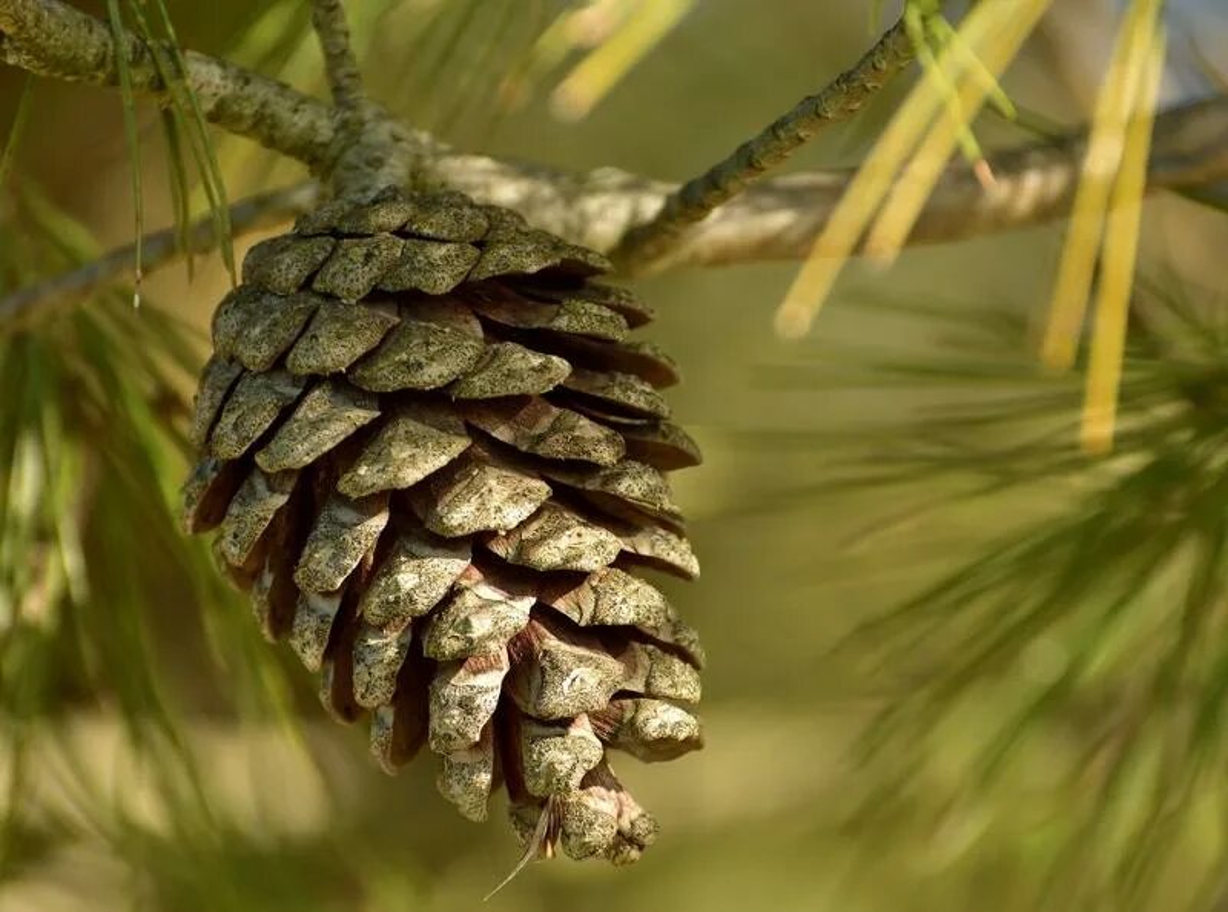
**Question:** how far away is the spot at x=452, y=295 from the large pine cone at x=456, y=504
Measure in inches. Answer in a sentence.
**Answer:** The vector from the large pine cone at x=456, y=504 to the spot at x=452, y=295 has a length of 1.2in.

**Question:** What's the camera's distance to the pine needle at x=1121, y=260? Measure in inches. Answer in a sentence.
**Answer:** The camera is separated from the pine needle at x=1121, y=260 by 9.8in.

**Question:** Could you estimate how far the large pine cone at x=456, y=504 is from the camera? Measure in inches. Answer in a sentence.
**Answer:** The camera sees the large pine cone at x=456, y=504 at a depth of 10.9in.

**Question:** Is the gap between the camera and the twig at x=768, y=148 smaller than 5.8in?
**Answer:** Nope.

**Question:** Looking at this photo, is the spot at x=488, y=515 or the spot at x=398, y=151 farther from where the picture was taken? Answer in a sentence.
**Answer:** Out of the spot at x=488, y=515 and the spot at x=398, y=151, the one further from the camera is the spot at x=398, y=151.

